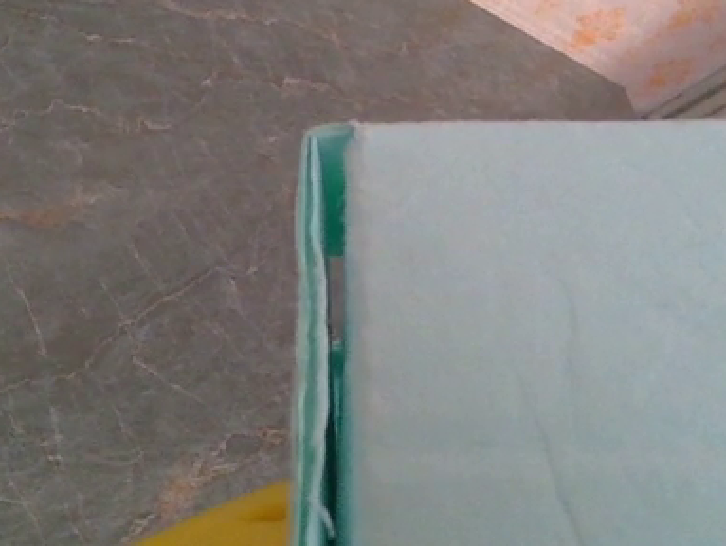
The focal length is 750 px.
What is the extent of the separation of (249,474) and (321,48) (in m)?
0.237

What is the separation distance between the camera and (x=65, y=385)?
0.732ft

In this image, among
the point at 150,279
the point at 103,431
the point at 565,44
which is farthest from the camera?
the point at 565,44

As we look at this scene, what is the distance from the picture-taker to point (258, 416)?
10.58 inches

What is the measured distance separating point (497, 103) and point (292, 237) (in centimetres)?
25.9

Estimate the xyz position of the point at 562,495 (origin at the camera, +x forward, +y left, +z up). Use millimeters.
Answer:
(46, -12, -13)

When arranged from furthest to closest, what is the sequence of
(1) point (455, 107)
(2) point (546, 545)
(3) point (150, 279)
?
(1) point (455, 107), (3) point (150, 279), (2) point (546, 545)

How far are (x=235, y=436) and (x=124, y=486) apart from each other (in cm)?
4.4

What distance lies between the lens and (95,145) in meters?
0.266

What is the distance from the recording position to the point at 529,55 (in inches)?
23.77

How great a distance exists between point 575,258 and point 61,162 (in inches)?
9.32

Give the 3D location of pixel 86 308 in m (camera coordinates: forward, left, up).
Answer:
(0.238, 0.089, -0.011)

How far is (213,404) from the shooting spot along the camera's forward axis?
0.843ft

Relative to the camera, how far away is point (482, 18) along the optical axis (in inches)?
22.48

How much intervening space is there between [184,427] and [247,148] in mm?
130

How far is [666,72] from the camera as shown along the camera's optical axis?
2.436 feet

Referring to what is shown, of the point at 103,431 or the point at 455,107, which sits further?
the point at 455,107

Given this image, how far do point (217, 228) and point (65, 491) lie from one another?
0.116 meters

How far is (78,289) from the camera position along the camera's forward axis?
239 mm

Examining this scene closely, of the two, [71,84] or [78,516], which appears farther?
[71,84]

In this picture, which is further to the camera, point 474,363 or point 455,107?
point 455,107

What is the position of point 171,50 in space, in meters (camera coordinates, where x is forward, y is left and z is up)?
(0.315, 0.083, 0.097)

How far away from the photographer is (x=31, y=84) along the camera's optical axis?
258mm
